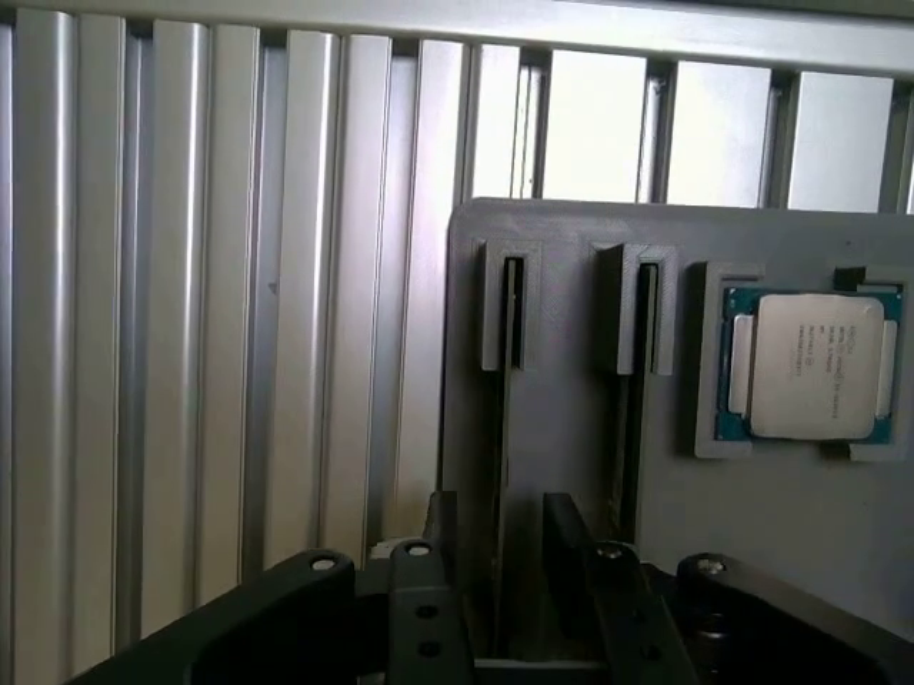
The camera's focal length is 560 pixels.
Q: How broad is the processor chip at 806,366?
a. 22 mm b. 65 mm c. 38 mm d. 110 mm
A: c
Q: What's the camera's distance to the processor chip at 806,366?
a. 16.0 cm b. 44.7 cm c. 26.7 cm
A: a
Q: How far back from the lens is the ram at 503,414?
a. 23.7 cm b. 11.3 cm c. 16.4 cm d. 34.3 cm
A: c
